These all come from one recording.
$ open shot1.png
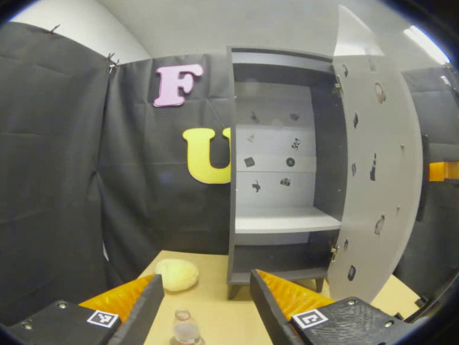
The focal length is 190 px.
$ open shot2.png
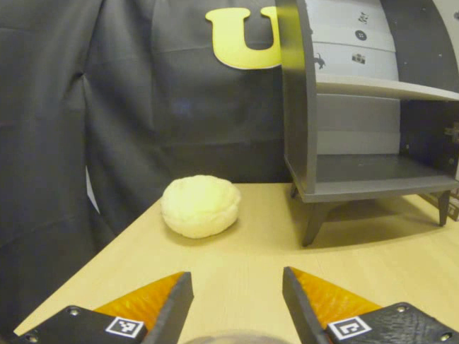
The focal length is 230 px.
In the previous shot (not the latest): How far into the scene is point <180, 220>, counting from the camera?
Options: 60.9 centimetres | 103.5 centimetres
103.5 centimetres
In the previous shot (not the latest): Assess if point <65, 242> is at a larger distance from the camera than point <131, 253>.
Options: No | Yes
No
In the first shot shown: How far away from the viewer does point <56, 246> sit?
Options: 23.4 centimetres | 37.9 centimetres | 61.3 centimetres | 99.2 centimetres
61.3 centimetres
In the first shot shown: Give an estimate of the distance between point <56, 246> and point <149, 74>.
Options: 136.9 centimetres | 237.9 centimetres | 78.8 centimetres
136.9 centimetres
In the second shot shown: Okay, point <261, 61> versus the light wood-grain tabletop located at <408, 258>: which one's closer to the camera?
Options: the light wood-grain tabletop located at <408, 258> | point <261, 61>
the light wood-grain tabletop located at <408, 258>
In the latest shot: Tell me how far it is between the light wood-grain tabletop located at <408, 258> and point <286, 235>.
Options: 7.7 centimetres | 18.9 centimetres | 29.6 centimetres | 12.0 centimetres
29.6 centimetres
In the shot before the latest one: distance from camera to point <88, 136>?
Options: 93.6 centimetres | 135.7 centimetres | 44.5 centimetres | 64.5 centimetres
93.6 centimetres
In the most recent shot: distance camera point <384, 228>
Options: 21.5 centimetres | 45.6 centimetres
45.6 centimetres
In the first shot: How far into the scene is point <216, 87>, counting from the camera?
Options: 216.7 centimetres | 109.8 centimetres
109.8 centimetres
